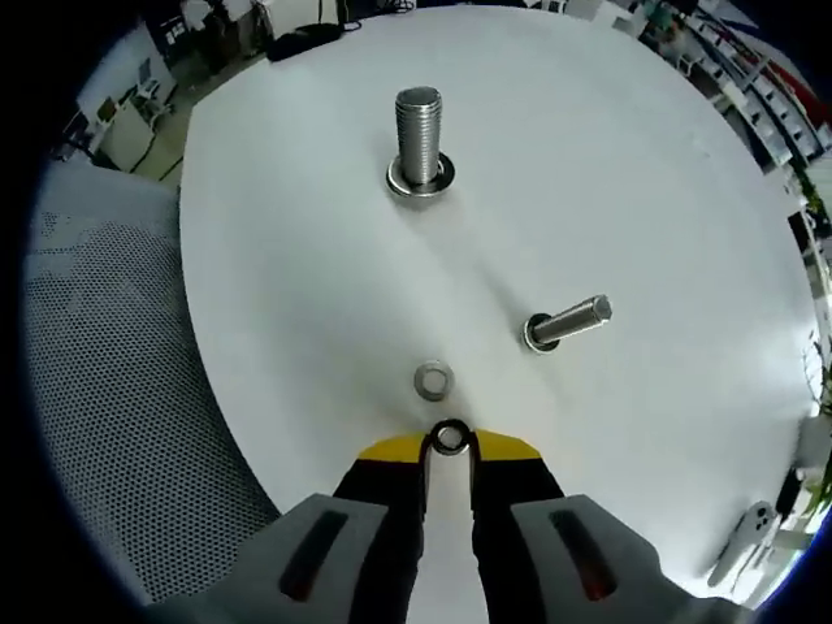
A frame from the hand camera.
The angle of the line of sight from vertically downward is 13°.
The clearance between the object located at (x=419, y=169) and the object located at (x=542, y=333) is 77 mm.
